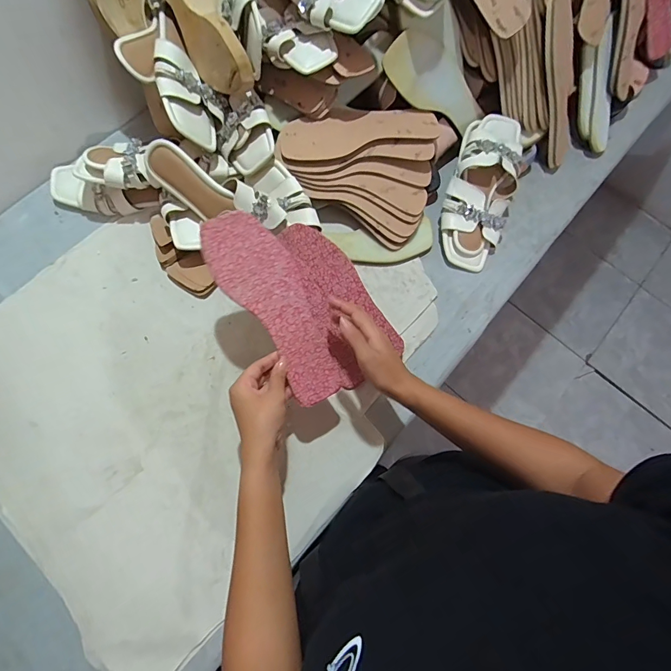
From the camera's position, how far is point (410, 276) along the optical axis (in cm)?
61.4

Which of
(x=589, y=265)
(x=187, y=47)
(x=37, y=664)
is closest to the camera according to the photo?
(x=37, y=664)

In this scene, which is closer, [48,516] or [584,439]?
[48,516]

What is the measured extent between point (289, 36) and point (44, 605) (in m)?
0.786

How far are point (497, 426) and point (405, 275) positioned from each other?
0.288 meters

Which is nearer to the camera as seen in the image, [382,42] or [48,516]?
[48,516]

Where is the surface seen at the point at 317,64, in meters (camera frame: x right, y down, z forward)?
(-0.024, -0.366, 0.530)

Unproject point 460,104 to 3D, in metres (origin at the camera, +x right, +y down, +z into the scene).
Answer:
(0.201, -0.371, 0.629)

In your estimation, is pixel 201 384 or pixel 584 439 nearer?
pixel 201 384

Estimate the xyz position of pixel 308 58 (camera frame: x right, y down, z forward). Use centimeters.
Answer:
(-3.7, -37.6, 53.2)

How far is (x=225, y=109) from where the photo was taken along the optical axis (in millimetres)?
582

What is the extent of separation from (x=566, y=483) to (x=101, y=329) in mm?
611

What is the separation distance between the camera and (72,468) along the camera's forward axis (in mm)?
511

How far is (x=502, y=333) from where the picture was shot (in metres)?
1.452

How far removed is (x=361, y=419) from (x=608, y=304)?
55.90 inches

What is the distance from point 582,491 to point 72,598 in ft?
1.869

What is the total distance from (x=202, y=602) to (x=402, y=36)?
0.783 meters

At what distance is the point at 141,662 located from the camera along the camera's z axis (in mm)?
442

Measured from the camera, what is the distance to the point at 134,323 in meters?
0.578

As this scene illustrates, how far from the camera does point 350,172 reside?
23.50 inches

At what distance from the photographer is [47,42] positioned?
1.807 ft

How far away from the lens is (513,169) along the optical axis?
607 millimetres

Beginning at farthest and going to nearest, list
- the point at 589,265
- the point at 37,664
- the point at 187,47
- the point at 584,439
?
the point at 589,265 > the point at 584,439 > the point at 187,47 > the point at 37,664
